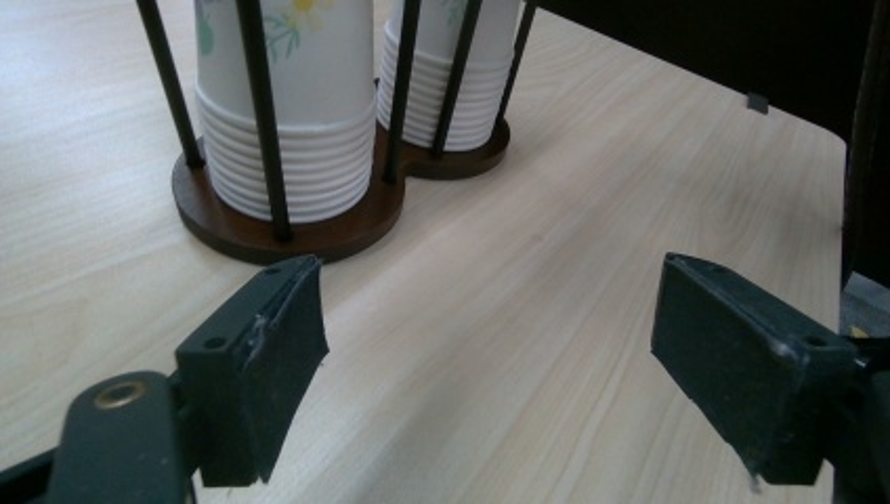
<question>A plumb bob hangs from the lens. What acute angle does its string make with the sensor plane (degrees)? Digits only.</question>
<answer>43</answer>
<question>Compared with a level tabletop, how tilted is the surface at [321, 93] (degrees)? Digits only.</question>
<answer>84</answer>
